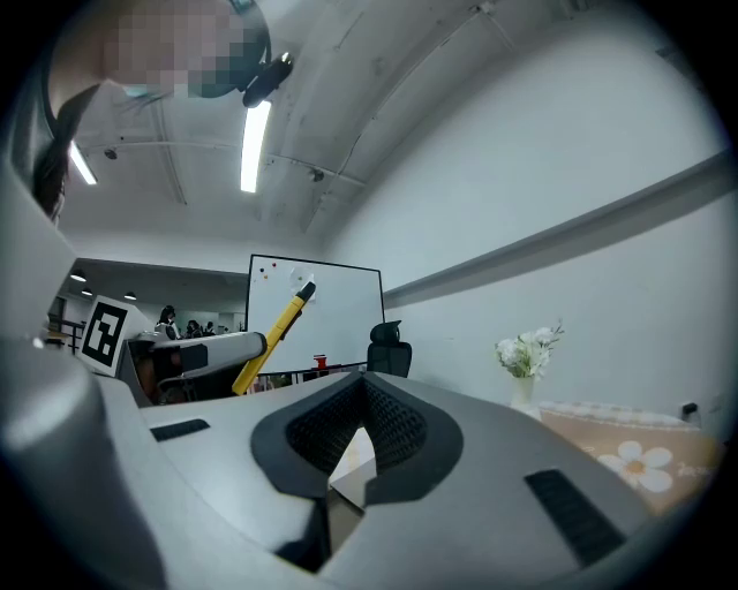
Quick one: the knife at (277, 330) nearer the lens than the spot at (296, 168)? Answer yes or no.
Yes.
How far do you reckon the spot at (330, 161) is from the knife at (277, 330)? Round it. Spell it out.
Two hundred sixty centimetres.
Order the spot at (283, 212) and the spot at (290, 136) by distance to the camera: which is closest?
The spot at (290, 136).
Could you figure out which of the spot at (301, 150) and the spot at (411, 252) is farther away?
The spot at (301, 150).
